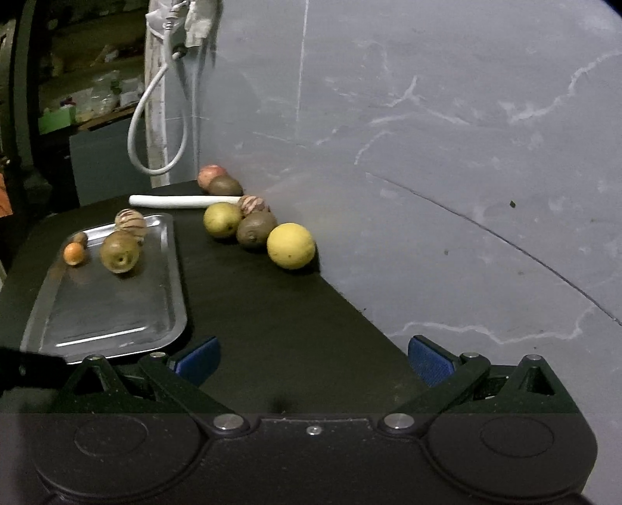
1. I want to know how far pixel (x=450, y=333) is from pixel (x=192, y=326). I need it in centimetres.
23.6 centimetres
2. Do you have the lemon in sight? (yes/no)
Yes
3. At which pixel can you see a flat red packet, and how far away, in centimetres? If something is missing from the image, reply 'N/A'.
N/A
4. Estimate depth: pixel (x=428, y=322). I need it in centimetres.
23.5 centimetres
